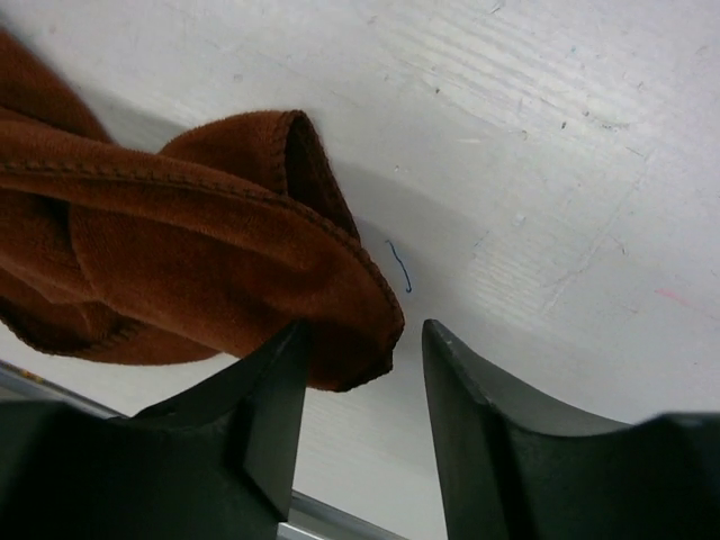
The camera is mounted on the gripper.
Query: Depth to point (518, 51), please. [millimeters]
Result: That's 148 millimeters.
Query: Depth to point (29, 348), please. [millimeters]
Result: That's 215 millimeters.
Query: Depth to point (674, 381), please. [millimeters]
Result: That's 184 millimeters.
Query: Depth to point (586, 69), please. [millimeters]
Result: That's 148 millimeters.
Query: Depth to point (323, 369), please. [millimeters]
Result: That's 160 millimeters.
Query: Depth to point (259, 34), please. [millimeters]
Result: That's 155 millimeters.
